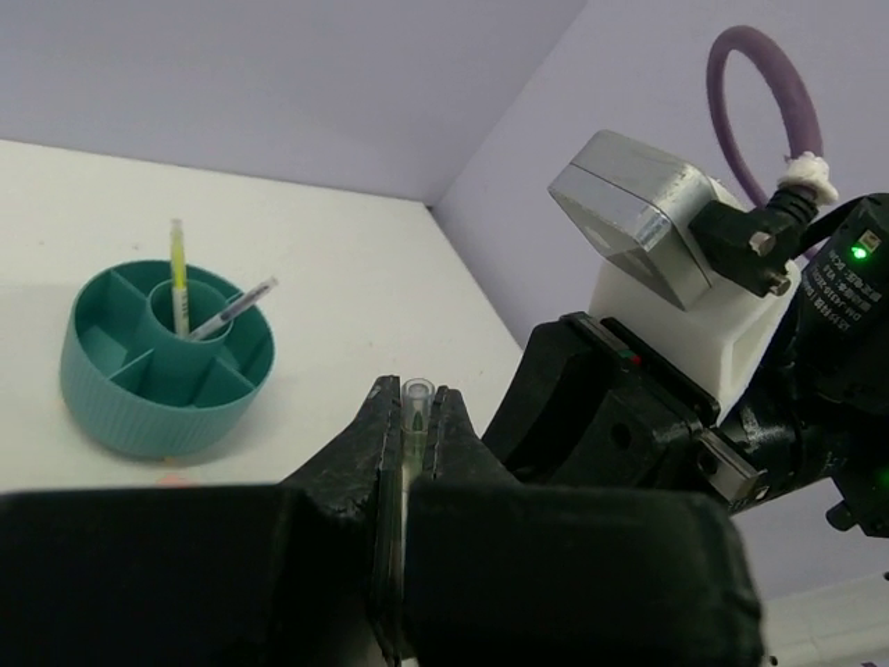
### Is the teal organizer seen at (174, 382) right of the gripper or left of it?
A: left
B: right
A: left

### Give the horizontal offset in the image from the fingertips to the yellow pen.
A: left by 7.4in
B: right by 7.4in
A: left by 7.4in

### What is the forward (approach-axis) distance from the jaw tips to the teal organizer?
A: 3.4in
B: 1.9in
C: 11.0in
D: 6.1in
D: 6.1in

